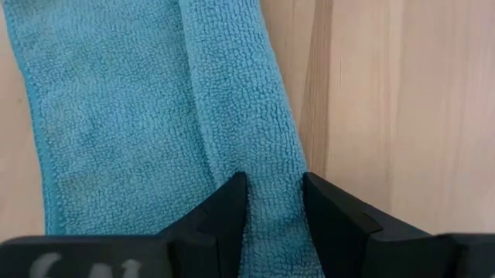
**where's the blue cloth @ column 160, row 111 from the tool tip, lateral vertical and depth
A) right 5.6 centimeters, then up 2.6 centimeters, then forward 2.9 centimeters
B) left 5.6 centimeters, then down 2.6 centimeters, then forward 2.9 centimeters
C) right 5.6 centimeters, then down 2.6 centimeters, then forward 2.9 centimeters
D) left 5.6 centimeters, then up 2.6 centimeters, then forward 2.9 centimeters**
D

